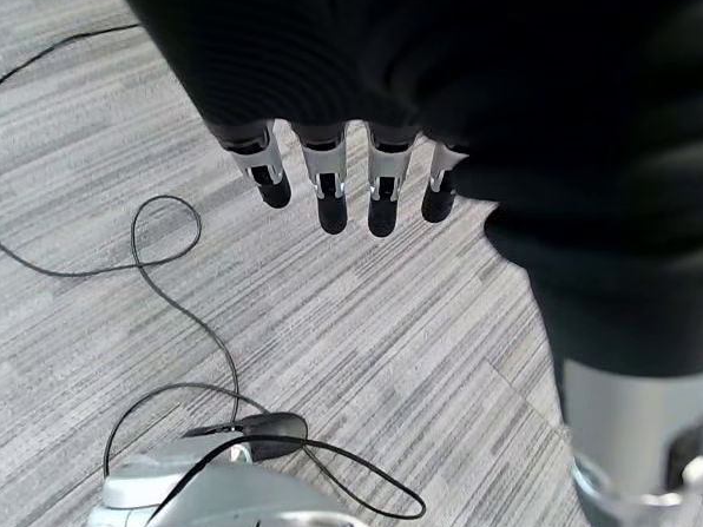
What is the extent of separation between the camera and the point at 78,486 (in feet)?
1.555

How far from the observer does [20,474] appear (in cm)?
46.8

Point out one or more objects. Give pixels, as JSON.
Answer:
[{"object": "striped floor", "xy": [84, 127]}]

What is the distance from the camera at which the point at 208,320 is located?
58.0 centimetres

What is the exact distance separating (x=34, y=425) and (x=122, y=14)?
73.1 centimetres

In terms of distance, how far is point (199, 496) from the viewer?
0.276 meters

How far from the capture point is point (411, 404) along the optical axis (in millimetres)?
600

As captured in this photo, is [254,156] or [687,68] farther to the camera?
[254,156]

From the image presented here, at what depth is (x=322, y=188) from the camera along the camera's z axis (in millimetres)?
171

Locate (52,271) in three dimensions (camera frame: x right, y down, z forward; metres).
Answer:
(-0.444, 0.013, 0.564)

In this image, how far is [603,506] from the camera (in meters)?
0.082

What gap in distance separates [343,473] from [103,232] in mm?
529

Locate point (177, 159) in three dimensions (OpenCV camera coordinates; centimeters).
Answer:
(-30.3, -18.1, 66.4)

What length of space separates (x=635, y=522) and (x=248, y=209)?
0.654 m

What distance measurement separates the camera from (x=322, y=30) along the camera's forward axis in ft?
0.205

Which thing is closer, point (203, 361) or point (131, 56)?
point (203, 361)

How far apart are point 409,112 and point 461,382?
635 mm

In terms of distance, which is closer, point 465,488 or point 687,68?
point 687,68
